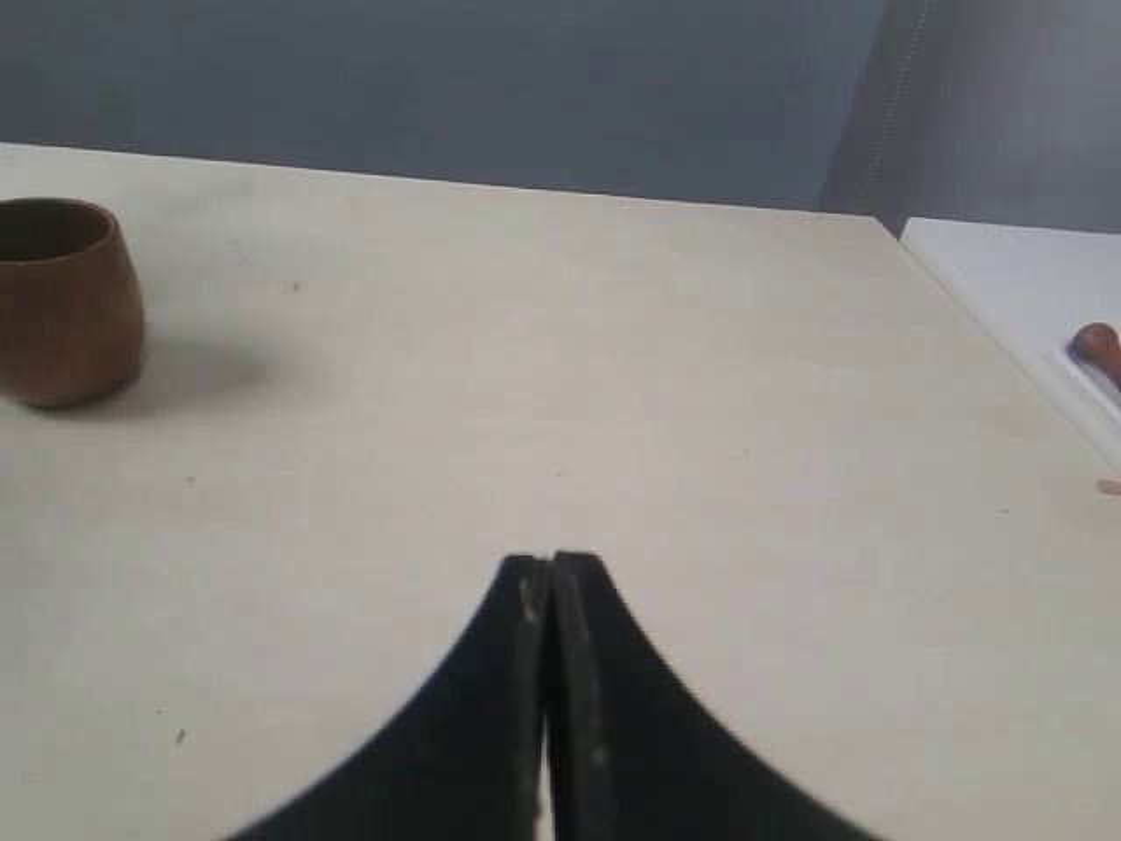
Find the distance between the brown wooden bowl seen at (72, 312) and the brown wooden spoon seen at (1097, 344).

Just about 54.1 centimeters.

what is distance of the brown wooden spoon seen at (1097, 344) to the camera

About 51.4 centimeters from the camera.

